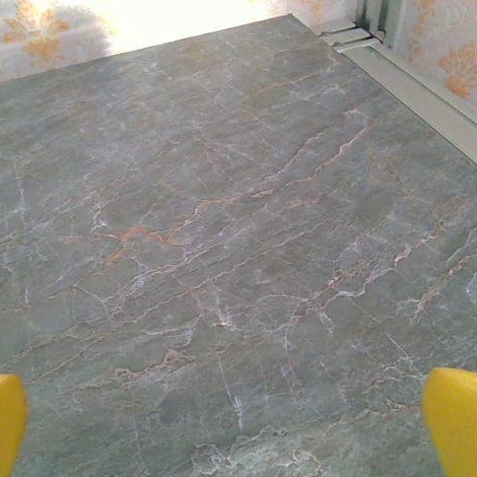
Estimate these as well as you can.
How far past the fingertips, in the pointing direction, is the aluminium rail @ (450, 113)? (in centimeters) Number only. 23.7
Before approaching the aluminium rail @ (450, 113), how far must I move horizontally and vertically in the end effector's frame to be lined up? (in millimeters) 171 right / 29 up
